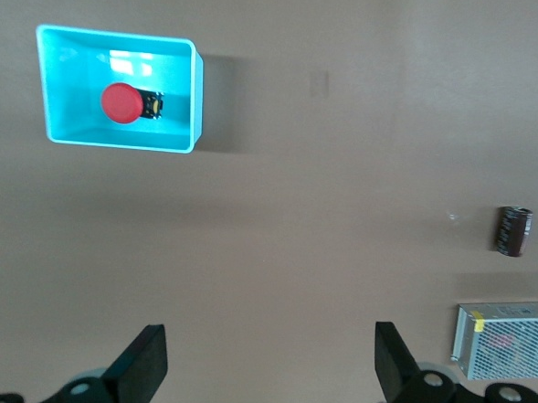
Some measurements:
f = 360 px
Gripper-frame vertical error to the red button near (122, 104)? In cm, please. The gripper should go 13.6 cm up.
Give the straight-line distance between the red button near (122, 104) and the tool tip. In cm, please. That's about 27.8 cm.
